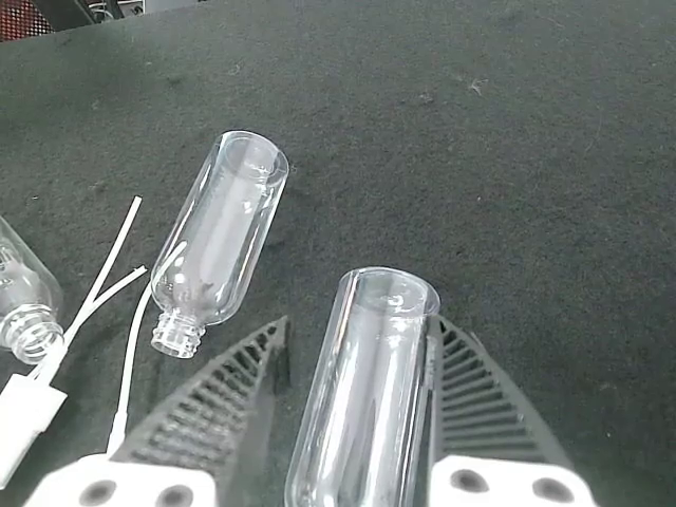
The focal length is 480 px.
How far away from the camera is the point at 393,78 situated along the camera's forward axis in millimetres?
288

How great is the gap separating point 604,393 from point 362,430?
94 millimetres

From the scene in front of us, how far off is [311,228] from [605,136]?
15.5 centimetres

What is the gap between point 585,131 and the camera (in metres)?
0.245

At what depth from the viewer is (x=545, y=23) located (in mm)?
294

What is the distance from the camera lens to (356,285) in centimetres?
18.2

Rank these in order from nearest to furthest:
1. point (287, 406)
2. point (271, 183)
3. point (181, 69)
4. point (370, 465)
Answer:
point (370, 465) < point (287, 406) < point (271, 183) < point (181, 69)

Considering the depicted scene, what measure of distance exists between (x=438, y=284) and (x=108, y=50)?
11.78 inches

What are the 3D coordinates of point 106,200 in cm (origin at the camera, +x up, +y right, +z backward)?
(2.6, -12.6, -26.8)

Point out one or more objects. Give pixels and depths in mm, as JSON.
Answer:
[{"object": "loose bottle", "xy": [217, 248], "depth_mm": 207}]

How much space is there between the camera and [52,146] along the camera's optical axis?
301 mm

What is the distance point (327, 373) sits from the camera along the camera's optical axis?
6.67 inches

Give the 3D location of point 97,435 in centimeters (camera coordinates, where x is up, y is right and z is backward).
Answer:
(-7.7, -9.6, -19.6)

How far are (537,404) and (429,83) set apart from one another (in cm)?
18.5

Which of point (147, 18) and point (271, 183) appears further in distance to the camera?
point (147, 18)

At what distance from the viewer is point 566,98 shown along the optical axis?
0.259 meters

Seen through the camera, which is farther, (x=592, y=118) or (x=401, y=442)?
(x=592, y=118)

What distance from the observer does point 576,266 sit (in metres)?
0.206
